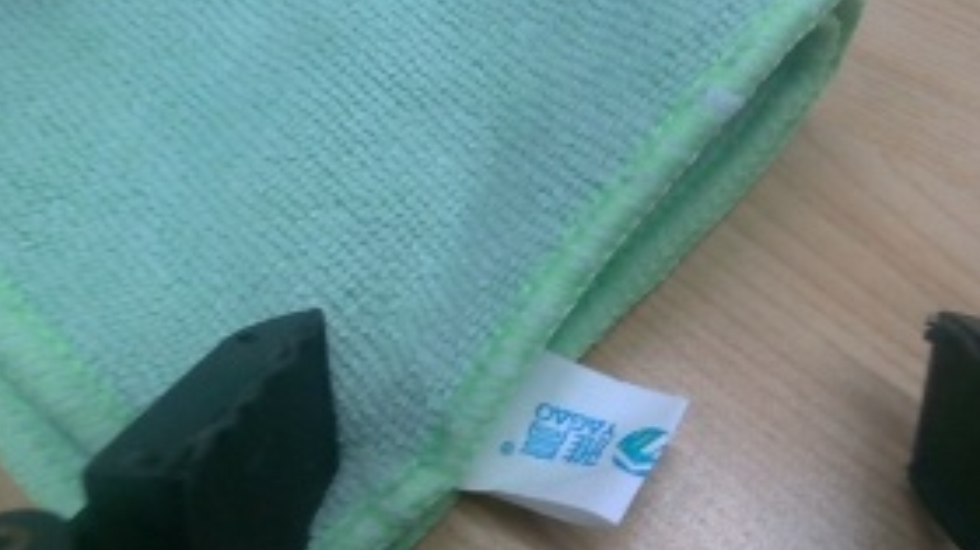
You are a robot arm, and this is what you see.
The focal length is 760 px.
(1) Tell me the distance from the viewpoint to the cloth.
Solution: Somewhere near 10.8 centimetres.
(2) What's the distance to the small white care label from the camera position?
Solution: Looks like 8.8 centimetres.
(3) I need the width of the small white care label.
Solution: 1.8 centimetres or so.
